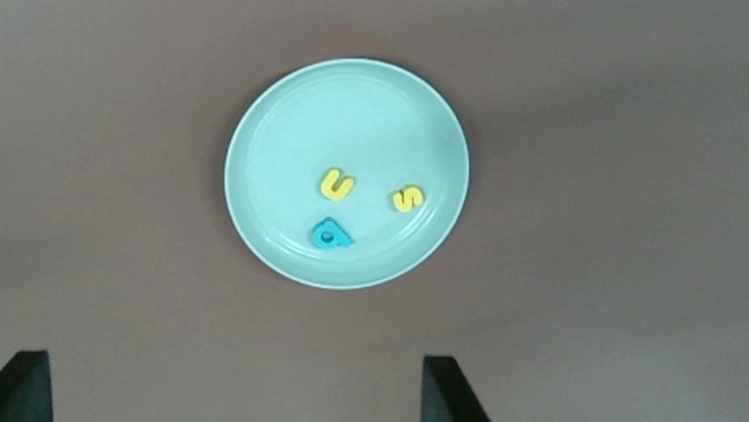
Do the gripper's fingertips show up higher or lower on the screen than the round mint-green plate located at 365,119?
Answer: lower
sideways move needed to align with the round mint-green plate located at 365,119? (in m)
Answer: right by 0.080
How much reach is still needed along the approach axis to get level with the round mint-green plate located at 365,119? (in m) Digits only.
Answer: 0.357
